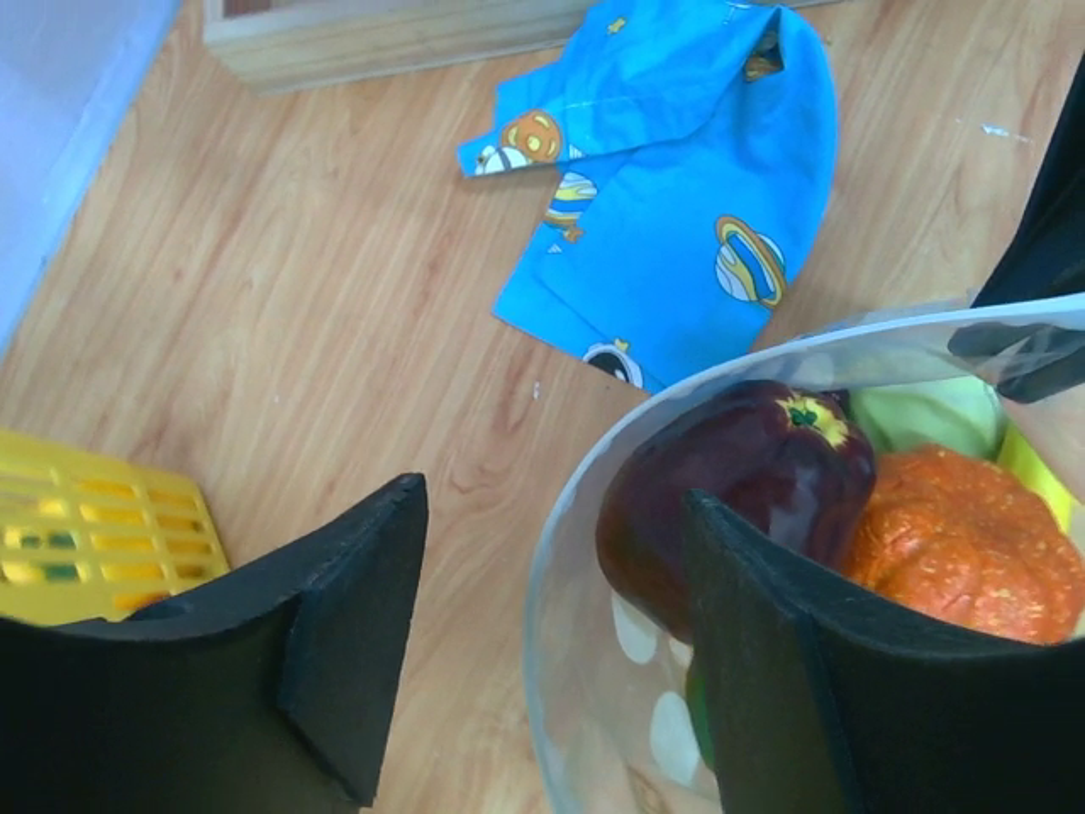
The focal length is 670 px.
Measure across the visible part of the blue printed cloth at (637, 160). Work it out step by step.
Physical size ≈ 20.8 cm
Opposite edges: (498, 91), (809, 246)
Size in the image = √((809 − 498)² + (246 − 91)²) = 347 px
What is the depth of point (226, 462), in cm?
40.7
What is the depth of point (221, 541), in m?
0.401
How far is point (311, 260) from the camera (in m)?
0.416
